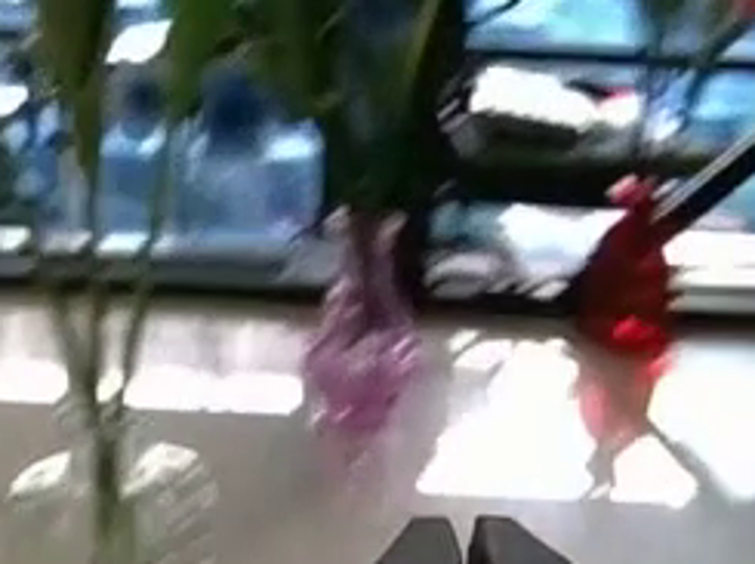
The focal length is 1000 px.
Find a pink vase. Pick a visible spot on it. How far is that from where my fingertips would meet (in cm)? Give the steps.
Where the fingertips would meet: at (465, 560), depth ≈ 11.0 cm
Pink vase: at (359, 365), depth ≈ 56.7 cm
Forward = object depth − fingertip depth = 56.7 − 11.0 = 45.7 cm
Right of the fingertips ≈ -1.8 cm
Down from the fingertips ≈ -3.1 cm
Straight-line distance = √(forward² + right² + down²) = √(45.7² + (-1.8)² + (-3.1)²) = 45.8 cm
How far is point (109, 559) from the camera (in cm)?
31.4
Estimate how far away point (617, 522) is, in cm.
46.6
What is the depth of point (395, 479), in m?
0.498
